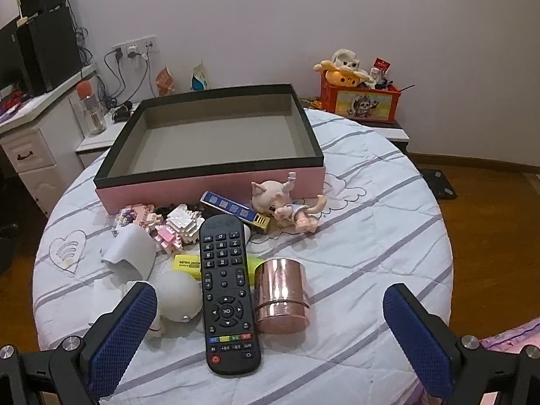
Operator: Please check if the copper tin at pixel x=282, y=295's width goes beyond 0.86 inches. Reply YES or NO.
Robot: YES
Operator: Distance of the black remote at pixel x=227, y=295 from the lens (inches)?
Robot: 8.7 inches
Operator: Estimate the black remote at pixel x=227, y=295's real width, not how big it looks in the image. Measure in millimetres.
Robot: 42 millimetres
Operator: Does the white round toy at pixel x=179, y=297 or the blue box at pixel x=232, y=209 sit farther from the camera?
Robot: The blue box
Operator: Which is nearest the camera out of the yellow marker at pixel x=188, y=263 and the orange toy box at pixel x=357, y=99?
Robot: The yellow marker
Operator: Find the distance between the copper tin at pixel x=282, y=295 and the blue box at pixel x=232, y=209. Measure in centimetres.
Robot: 11.7 centimetres
